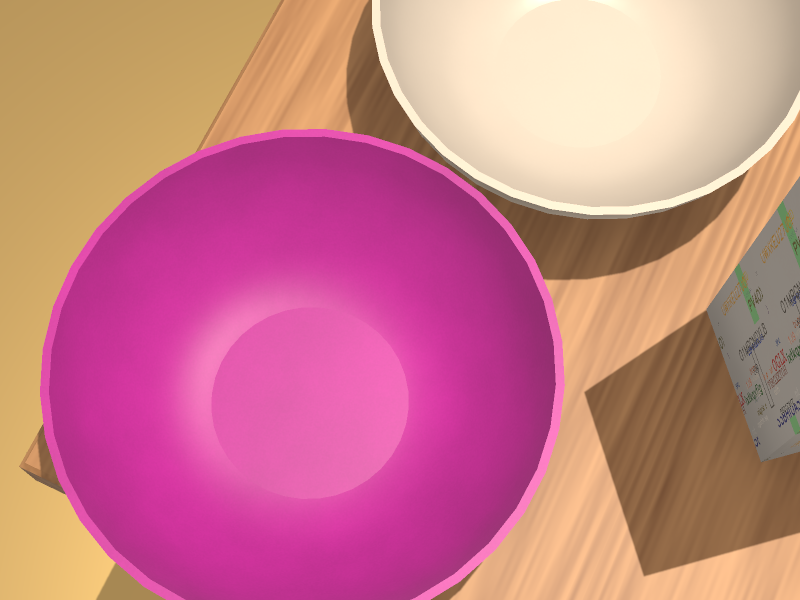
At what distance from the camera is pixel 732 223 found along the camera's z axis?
1.782 ft

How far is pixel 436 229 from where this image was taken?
1.675 ft

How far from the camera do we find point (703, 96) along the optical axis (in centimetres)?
54.9

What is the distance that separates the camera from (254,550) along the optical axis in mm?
489

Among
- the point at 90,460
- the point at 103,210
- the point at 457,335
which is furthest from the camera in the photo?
the point at 103,210

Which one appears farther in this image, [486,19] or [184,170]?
[486,19]

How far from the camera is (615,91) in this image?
1.824 feet

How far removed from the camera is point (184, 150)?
1.45 metres

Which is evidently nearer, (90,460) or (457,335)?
(90,460)

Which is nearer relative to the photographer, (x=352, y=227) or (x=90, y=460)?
(x=90, y=460)

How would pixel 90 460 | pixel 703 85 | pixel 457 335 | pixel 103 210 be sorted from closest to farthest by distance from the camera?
1. pixel 90 460
2. pixel 457 335
3. pixel 703 85
4. pixel 103 210

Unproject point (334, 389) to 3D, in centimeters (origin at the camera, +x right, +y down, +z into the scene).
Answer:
(-2.4, 3.3, 51.7)

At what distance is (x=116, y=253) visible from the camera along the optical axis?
0.49 meters

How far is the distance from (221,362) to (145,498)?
61mm

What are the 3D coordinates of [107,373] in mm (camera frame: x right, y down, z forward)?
(-103, 26, 496)

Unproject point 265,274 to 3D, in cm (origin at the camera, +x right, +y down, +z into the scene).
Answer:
(-5.0, -1.0, 52.7)

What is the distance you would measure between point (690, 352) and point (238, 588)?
18.9 centimetres

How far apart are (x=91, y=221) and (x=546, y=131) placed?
0.95 meters

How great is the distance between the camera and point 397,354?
52.1 centimetres

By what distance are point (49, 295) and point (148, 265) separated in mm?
927

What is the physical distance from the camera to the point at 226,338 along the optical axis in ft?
1.71

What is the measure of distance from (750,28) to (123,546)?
304 mm

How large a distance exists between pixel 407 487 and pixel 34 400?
931 millimetres
